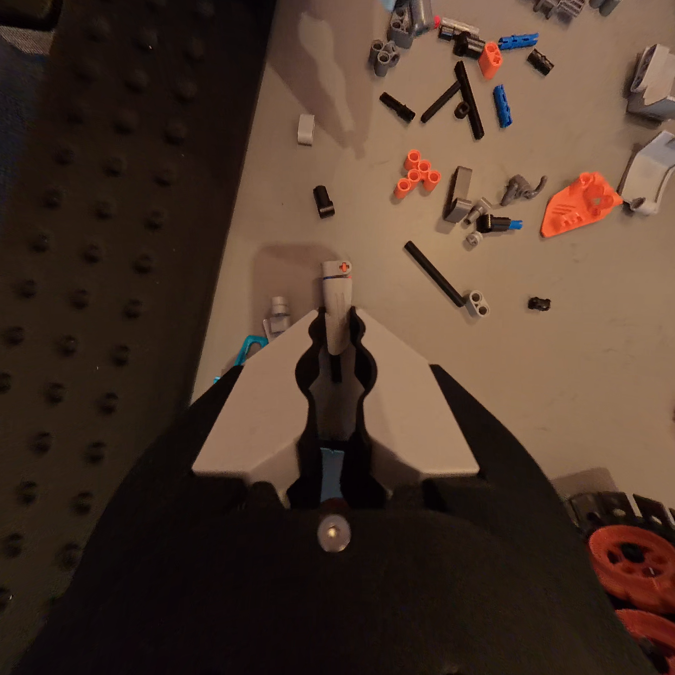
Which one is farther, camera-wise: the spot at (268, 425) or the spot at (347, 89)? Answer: the spot at (347, 89)
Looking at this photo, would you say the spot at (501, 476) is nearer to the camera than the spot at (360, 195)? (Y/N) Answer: Y
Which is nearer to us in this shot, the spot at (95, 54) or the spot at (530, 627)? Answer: the spot at (530, 627)
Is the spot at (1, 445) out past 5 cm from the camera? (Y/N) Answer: Y
